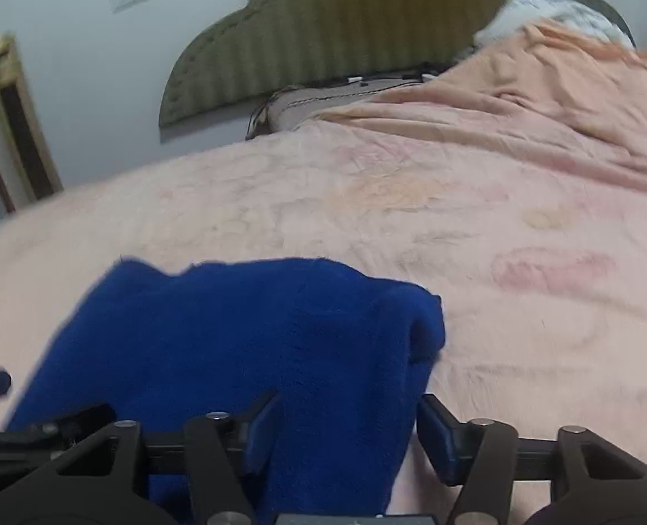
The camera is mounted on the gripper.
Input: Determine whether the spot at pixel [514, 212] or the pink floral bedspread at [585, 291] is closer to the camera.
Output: the pink floral bedspread at [585, 291]
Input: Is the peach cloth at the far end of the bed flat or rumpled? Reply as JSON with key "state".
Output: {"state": "rumpled"}
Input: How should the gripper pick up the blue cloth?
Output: Pinch a thick edge of the soft cloth between the jaws and lift it slowly.
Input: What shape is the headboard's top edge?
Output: The headboard's top edge is curved.
